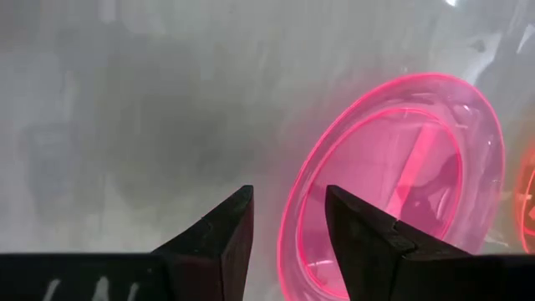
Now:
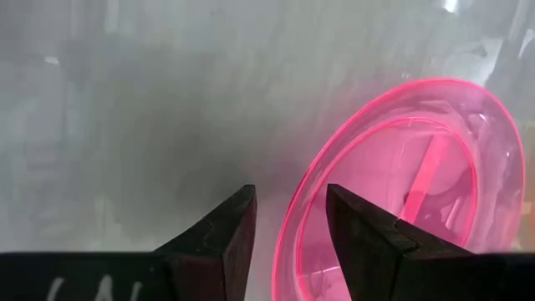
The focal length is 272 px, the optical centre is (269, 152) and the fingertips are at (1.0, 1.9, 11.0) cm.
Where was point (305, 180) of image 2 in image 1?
[303, 169]
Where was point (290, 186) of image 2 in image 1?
[289, 175]
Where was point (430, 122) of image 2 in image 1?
[421, 113]
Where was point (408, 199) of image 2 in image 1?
[397, 186]
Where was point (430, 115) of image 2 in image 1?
[420, 106]
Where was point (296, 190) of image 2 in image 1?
[295, 179]
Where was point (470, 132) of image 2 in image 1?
[457, 124]
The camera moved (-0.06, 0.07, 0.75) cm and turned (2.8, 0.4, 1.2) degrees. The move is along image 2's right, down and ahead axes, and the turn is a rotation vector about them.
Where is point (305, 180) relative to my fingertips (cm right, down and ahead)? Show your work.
Match in image 1: (303, 169)
Lens distortion: small
Corrected for the turn = (303, 169) rotated by (-2.8, -0.4, -1.2) degrees = (302, 182)
Disparity in x = 302 - 305 = -3 px, too small to triangulate
Depth ~ 12.2 cm
Right of the camera = (x - centre x) * depth / focal length = (305 - 269) * 12.2 / 272 = 1.6 cm
Down from the camera = (y - centre y) * depth / focal length = (180 - 152) * 12.2 / 272 = 1.3 cm
Offset = (right, down, depth) - fingertips = (1.6, 1.3, 12.2) - (1.0, 1.9, 11.0) = (0.6, -0.6, 1.2) cm
Between the fingers? maybe
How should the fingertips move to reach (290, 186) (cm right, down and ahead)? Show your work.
Match in image 1: (289, 175)
Lens distortion: small
Corrected for the turn = (289, 175) rotated by (-2.8, -0.4, -1.2) degrees = (288, 188)
Disparity in x = 288 - 290 = -2 px, too small to triangulate
Depth ~ 12.1 cm
Right of the camera = (x - centre x) * depth / focal length = (290 - 269) * 12.1 / 272 = 0.9 cm
Down from the camera = (y - centre y) * depth / focal length = (186 - 152) * 12.1 / 272 = 1.5 cm
Offset = (right, down, depth) - fingertips = (0.9, 1.5, 12.1) - (1.0, 1.9, 11.0) = (-0.1, -0.4, 1.1) cm
Between the fingers? maybe
